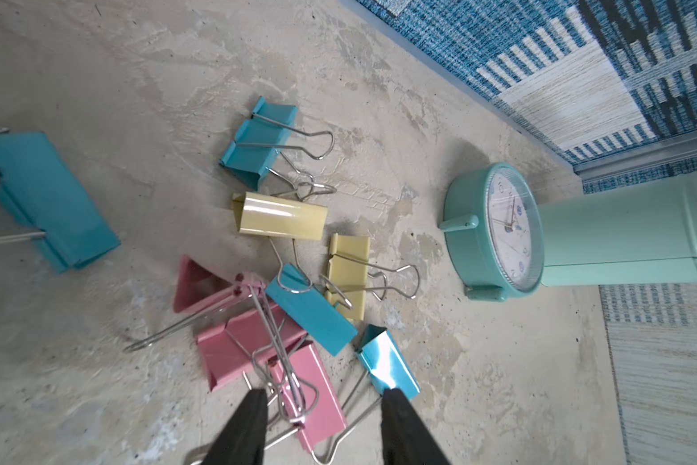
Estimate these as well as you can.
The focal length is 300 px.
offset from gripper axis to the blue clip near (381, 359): right 35 mm; down 68 mm
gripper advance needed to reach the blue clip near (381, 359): 77 mm
